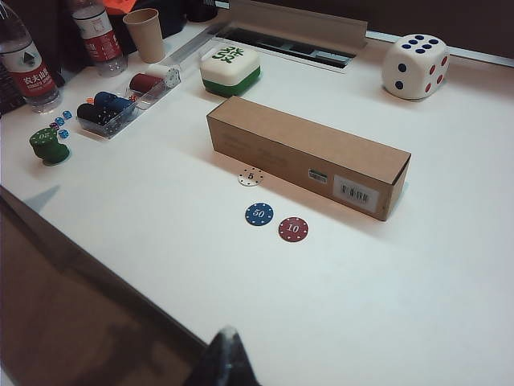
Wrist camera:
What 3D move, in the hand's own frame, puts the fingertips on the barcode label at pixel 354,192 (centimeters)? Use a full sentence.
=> Move the gripper 12.1 centimeters right, 16.3 centimeters down and 33.8 centimeters forward.
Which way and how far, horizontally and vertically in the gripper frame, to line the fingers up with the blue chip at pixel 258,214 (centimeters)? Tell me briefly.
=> Move 0.3 centimeters left and 20.4 centimeters down.
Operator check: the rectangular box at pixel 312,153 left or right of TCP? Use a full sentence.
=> From the hand's current position, the rectangular box at pixel 312,153 is to the right.
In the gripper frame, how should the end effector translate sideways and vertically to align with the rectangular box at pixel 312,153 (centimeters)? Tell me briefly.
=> Shift 6.7 centimeters right and 12.3 centimeters down.
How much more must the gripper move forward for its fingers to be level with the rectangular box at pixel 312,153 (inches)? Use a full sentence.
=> The along-axis distance from the fingertips to the rectangular box at pixel 312,153 works out to 14.5 inches.
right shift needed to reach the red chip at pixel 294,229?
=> yes
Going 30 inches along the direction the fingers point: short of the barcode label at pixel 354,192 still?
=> no
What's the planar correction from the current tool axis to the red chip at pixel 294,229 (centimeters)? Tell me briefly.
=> You'd move 4.5 centimeters right and 20.8 centimeters down.
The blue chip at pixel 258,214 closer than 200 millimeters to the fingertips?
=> no
